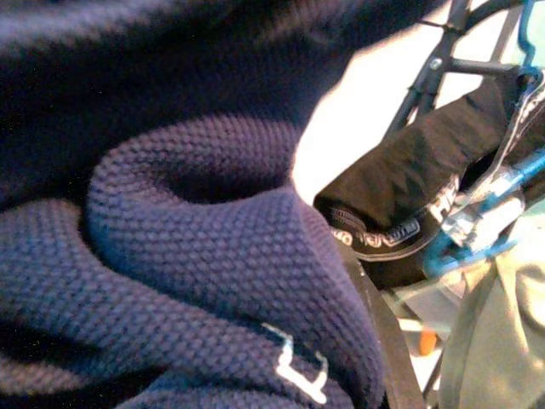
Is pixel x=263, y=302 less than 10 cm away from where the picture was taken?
yes
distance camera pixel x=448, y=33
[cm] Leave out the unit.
37.4
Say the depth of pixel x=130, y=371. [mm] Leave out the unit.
53
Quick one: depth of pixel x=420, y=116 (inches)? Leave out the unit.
15.2
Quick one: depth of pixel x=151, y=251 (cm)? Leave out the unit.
5.3
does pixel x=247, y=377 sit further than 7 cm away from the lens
no
